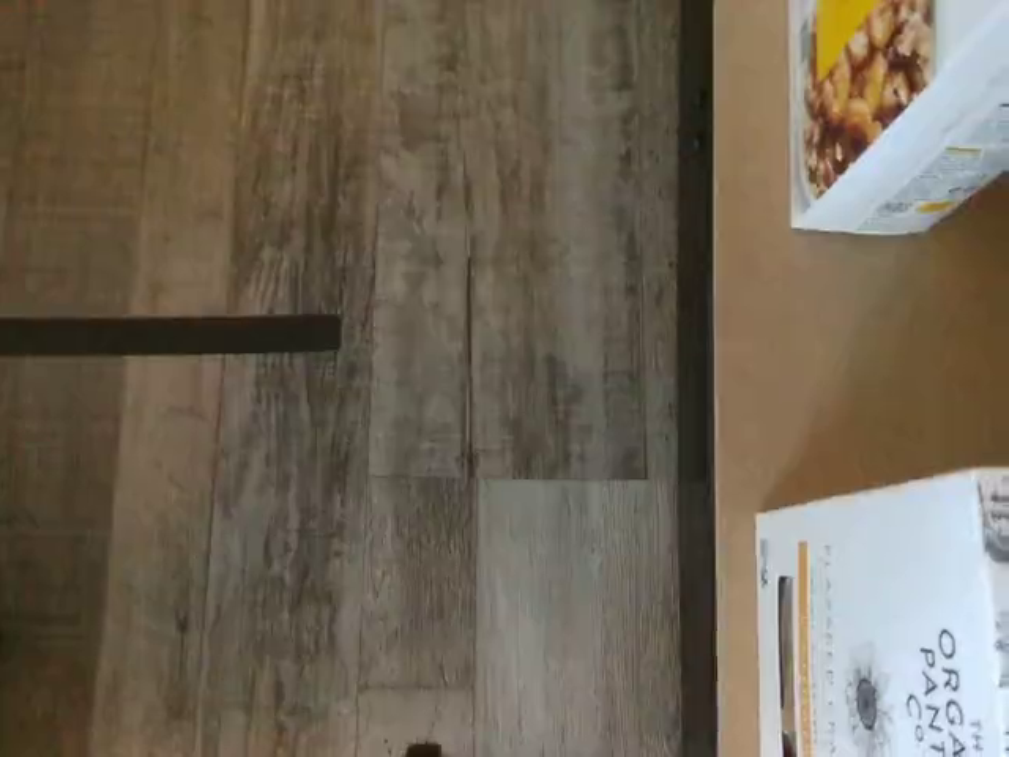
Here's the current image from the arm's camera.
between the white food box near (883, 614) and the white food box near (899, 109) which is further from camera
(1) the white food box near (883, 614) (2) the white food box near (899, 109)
2
